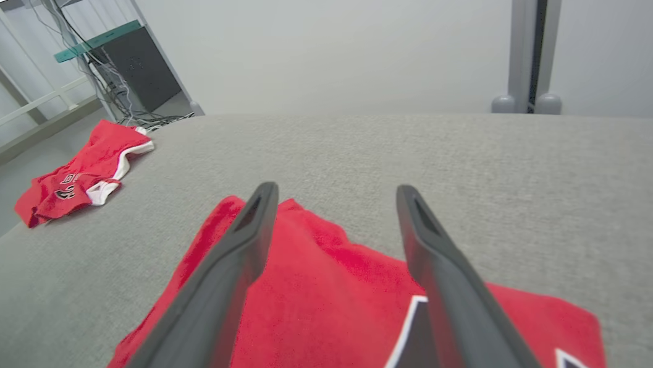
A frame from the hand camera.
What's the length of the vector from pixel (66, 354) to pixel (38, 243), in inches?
8.4 in
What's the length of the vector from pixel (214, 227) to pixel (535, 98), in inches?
22.4 in
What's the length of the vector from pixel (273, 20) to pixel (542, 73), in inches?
21.9 in
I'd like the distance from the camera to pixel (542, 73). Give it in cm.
47.6 cm
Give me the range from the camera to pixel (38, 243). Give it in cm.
35.2 cm
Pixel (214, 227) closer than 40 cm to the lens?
yep
